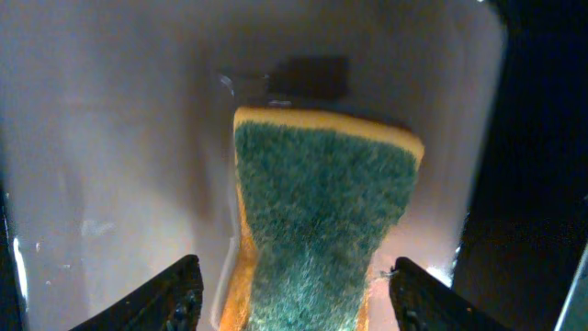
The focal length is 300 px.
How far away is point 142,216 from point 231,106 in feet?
0.180

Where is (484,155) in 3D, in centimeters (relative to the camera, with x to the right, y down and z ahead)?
(6.6, -0.4, 10.4)

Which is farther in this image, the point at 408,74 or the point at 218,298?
the point at 218,298

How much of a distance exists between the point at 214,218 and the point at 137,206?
2.9 cm

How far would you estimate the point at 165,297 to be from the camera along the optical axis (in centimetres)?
7.1

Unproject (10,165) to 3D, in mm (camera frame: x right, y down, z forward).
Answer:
(-105, 0, 108)

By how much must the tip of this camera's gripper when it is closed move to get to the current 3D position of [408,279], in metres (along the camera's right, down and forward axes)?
(0.031, -0.003, -0.014)

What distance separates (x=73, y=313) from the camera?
12.4 centimetres

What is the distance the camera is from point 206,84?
0.101 meters

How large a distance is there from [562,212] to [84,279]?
16.6 centimetres

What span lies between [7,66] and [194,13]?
2.62 inches

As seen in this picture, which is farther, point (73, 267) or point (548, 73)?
point (73, 267)

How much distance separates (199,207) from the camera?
112mm

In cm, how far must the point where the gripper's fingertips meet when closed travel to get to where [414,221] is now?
5.0

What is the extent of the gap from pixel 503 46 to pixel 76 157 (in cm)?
15.2

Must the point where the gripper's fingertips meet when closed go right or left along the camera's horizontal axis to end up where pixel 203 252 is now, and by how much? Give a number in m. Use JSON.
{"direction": "left", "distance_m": 0.036}

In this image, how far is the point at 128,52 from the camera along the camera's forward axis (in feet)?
0.323

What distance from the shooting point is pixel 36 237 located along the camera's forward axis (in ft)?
0.379

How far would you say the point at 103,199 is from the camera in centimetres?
11.1

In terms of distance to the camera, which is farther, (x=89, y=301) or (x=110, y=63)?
(x=89, y=301)

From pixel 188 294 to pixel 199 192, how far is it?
0.037m

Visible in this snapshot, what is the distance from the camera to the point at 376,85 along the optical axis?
0.328 ft

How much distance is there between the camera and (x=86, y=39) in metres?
0.098

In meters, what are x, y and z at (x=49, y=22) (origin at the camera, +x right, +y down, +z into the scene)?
(-0.081, -0.047, 0.096)

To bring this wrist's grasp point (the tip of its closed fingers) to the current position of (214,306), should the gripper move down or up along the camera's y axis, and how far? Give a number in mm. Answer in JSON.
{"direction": "down", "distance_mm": 24}
